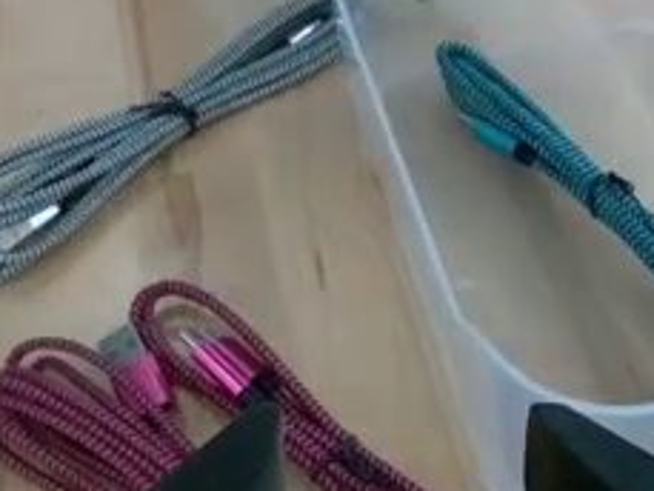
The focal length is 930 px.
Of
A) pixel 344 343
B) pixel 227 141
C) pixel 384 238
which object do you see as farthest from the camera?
pixel 227 141

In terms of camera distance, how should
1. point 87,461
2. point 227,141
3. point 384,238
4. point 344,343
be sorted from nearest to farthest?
point 87,461 → point 344,343 → point 384,238 → point 227,141

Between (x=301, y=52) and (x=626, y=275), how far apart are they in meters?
0.14

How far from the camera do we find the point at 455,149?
309 millimetres

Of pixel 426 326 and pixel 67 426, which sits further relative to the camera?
pixel 426 326

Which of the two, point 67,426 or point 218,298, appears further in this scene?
point 218,298

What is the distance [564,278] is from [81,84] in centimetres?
19.0

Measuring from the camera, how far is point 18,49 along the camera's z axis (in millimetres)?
365

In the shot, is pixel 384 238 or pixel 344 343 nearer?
pixel 344 343

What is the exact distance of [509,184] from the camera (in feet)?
0.97

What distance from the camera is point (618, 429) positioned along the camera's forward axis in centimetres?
15.9

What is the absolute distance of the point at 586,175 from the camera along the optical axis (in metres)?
0.27

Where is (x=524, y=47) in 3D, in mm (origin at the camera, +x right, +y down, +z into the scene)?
(71, -71, 338)

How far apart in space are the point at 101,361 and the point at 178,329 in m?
0.02

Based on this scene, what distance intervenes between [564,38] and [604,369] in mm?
139

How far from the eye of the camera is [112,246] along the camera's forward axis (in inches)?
11.69

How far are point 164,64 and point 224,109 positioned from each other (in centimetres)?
4.1

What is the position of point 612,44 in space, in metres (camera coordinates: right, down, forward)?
(0.102, -0.071, 0.335)

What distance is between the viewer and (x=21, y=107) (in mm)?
343

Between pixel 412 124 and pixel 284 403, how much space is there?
11.7 cm

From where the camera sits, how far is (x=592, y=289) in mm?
269

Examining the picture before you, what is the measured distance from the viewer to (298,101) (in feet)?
1.09

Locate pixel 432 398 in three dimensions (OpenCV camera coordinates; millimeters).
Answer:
(29, 42, 252)
